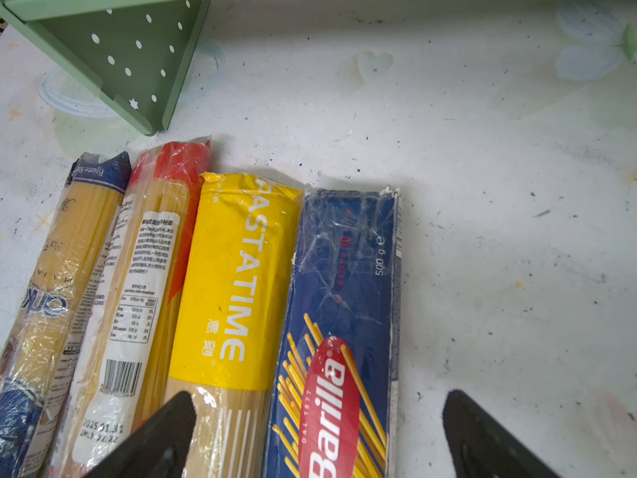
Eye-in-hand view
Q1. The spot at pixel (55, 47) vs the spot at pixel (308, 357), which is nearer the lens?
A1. The spot at pixel (308, 357)

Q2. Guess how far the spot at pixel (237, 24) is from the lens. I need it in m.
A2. Approx. 0.312m

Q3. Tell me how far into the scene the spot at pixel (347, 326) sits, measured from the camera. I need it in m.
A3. Approx. 0.151m

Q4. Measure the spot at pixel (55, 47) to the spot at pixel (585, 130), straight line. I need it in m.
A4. Approx. 0.378m

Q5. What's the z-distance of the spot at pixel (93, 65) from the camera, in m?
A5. Approx. 0.224m

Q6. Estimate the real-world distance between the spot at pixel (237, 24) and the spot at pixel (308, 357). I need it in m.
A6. Approx. 0.340m

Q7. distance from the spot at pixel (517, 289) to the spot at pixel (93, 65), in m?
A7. Approx. 0.355m

